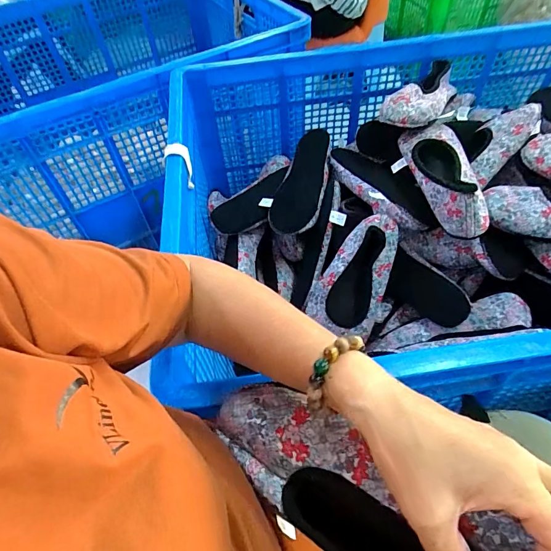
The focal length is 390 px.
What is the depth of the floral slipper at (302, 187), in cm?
77.5
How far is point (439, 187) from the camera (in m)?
0.591
